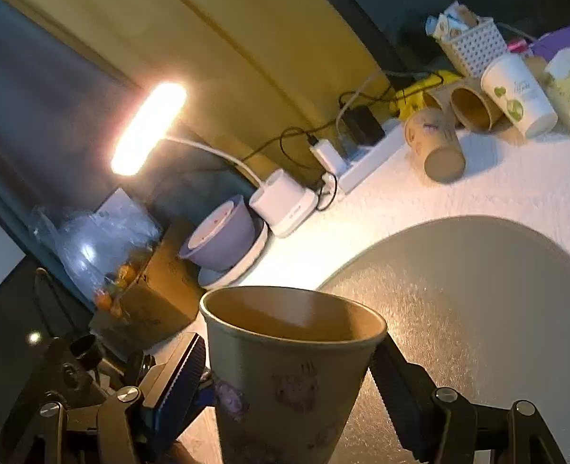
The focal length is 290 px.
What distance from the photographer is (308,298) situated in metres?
0.131

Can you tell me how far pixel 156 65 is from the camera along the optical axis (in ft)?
1.364

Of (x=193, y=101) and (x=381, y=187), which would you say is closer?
(x=381, y=187)

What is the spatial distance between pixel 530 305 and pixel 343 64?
445 millimetres

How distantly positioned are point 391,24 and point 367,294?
1.771ft

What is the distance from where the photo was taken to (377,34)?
0.447m

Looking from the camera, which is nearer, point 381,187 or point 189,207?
point 381,187

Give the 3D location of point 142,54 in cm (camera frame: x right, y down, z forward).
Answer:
(-24.6, -31.6, 39.9)

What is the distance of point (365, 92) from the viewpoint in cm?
45.3

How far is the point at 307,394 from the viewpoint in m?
0.076

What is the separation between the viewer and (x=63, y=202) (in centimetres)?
55.7

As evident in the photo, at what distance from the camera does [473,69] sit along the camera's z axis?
33.4 centimetres

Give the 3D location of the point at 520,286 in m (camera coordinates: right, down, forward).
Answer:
(0.172, 0.035, 0.159)

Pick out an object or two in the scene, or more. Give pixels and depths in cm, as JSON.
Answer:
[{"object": "cup", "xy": [286, 375], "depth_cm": 7.4}, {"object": "purple bowl", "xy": [219, 237], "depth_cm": 49.4}, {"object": "power strip", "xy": [366, 161], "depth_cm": 46.1}, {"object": "lit desk lamp", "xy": [148, 128], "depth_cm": 36.4}, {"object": "white basket", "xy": [475, 43], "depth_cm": 30.6}]

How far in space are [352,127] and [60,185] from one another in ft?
2.135

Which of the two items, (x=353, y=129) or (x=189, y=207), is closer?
(x=353, y=129)

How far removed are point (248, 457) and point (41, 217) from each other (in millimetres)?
709

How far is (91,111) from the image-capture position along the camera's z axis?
47.3cm
